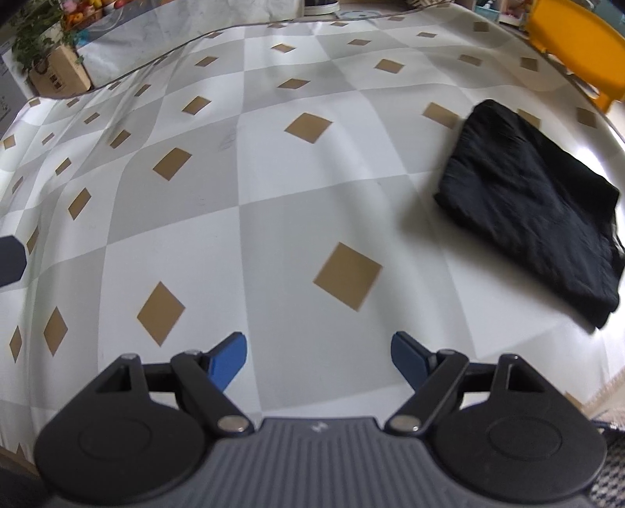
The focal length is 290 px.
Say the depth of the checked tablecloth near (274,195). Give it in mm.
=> 272 mm
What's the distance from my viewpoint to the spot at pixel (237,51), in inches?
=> 19.1 in
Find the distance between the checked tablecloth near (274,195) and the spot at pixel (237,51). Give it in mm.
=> 475 mm
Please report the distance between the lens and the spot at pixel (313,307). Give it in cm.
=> 22.5 cm
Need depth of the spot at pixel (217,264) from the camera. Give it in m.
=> 0.247 m
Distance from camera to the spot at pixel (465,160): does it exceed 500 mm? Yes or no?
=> no
